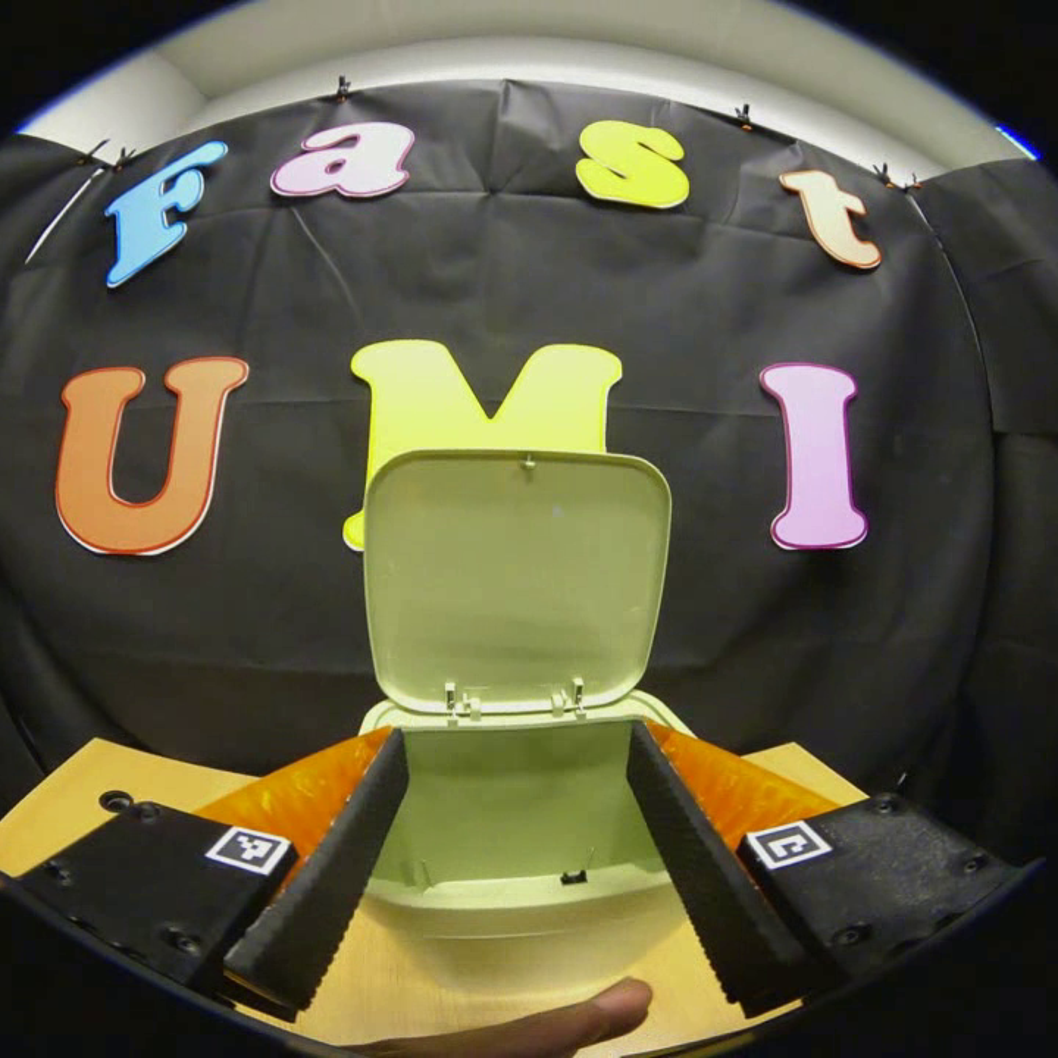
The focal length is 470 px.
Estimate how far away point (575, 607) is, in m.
0.303
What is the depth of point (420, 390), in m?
0.573
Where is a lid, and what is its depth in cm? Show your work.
Pixel: (512, 534)
Edge pixels: (364, 580), (661, 588)
Apparent size = √((661 - 364)² + (588 - 580)²) = 297 px
Actual size ≈ 19.5 cm
Distance from the camera = focal length × actual size / apparent size = 470 × 19.5 / 297 = 30.9 cm
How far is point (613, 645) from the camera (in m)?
0.313
